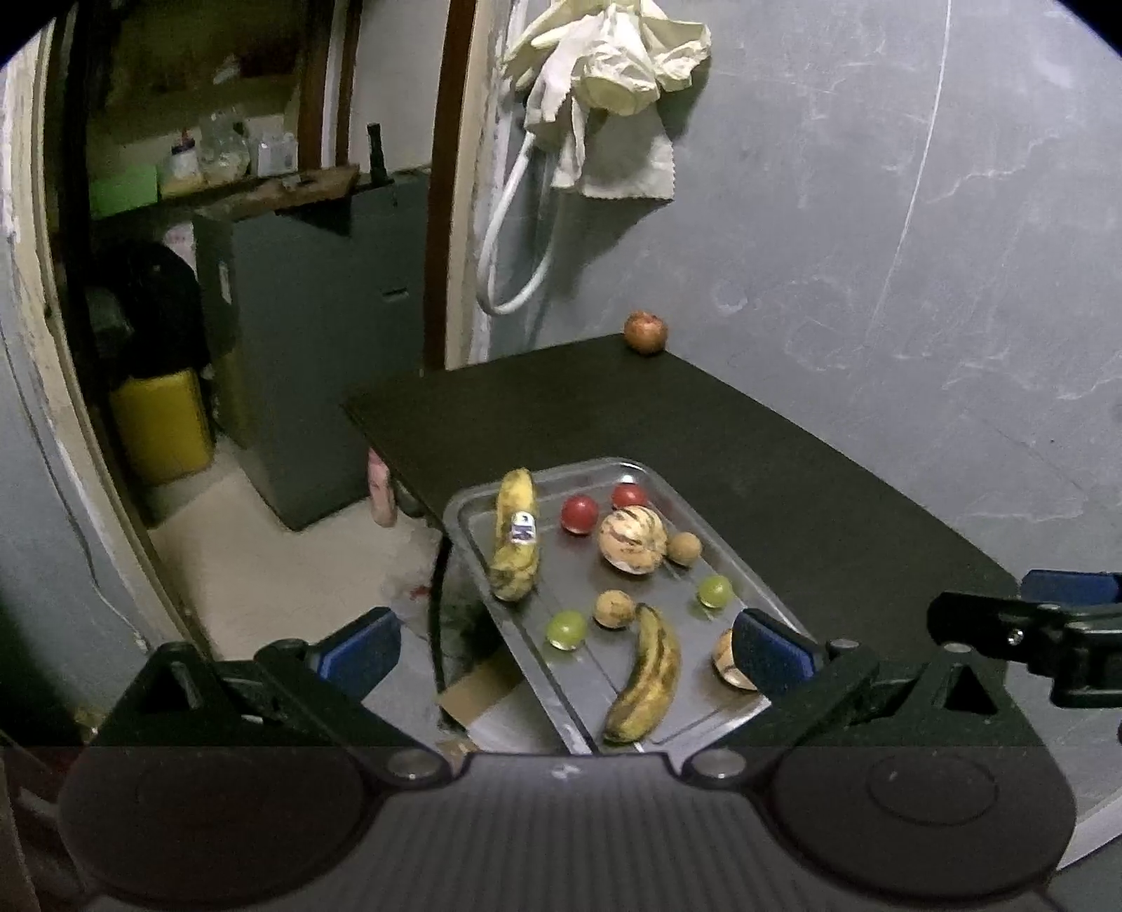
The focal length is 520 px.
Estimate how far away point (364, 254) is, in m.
1.07
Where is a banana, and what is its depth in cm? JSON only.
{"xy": [640, 704], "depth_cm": 28.4}
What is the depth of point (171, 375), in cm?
121.3
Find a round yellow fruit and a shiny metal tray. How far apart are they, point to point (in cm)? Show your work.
Round yellow fruit: pixel (632, 533), depth ~ 38.0 cm
Shiny metal tray: pixel (574, 685), depth ~ 32.2 cm
Difference across the image ~ 10.4 cm
Depth difference = 38.0 - 32.2 = 5.8 cm
Straight-line distance = sqrt(difference across the image**2 + depth difference**2) = sqrt(10.4**2 + 5.8**2) = 11.9 cm
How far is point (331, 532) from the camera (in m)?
1.36
